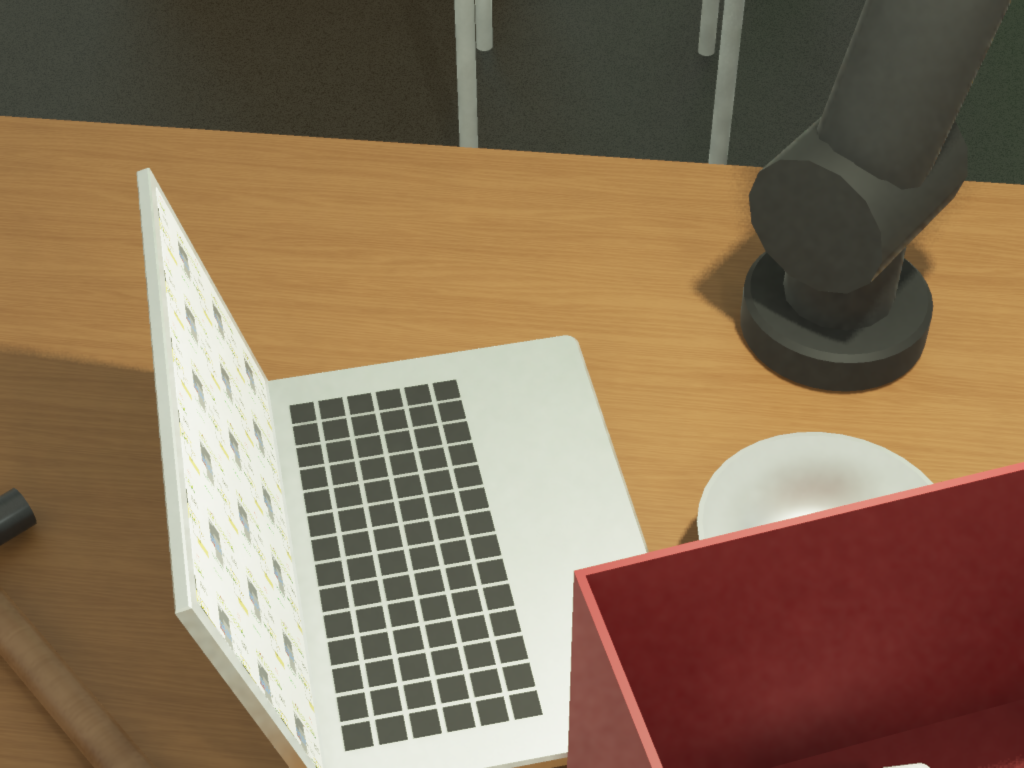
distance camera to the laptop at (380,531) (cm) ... 102.0
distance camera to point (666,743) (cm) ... 86.4
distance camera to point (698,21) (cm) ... 292.2
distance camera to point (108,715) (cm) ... 92.3
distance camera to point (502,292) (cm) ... 118.4
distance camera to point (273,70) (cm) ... 283.1
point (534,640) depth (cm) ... 96.6
